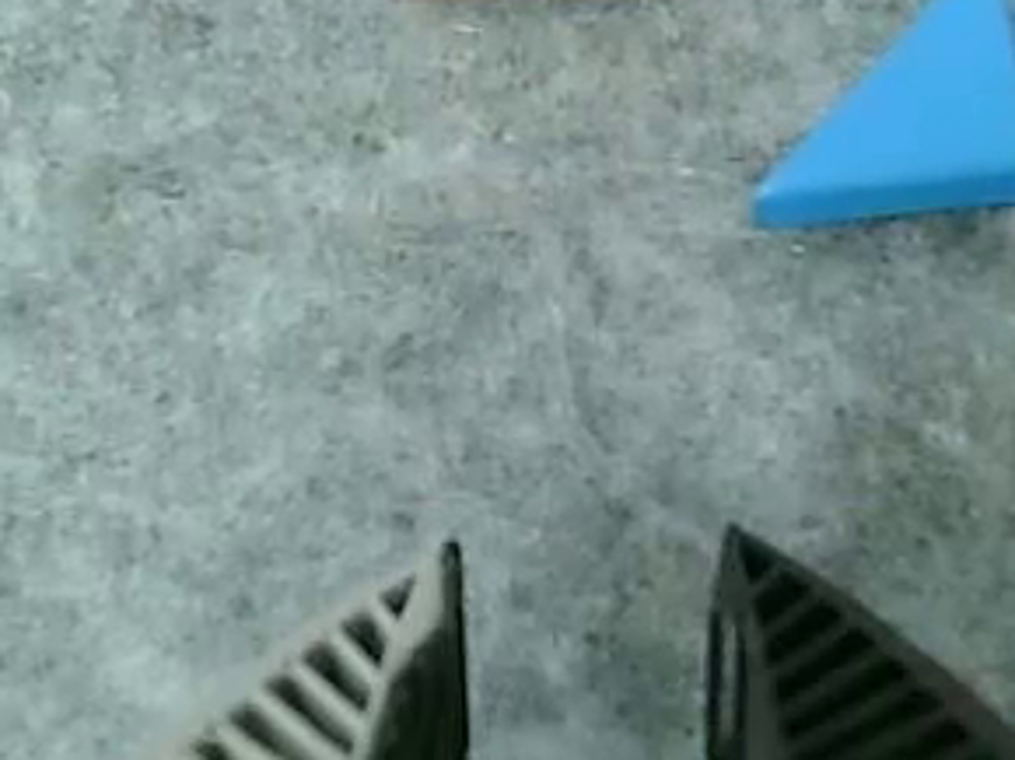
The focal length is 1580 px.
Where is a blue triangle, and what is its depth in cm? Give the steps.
Location: (936, 127)
Edges: (865, 74), (1000, 201)
Apparent size = sqrt((1000 - 865)^2 + (201 - 74)^2) = 185 px
True size: about 2.2 cm
Distance = focal length * true size / apparent size = 1580 * 2.2 / 185 = 18.8 cm
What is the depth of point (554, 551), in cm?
17.7
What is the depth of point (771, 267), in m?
0.190
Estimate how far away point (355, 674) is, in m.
0.114
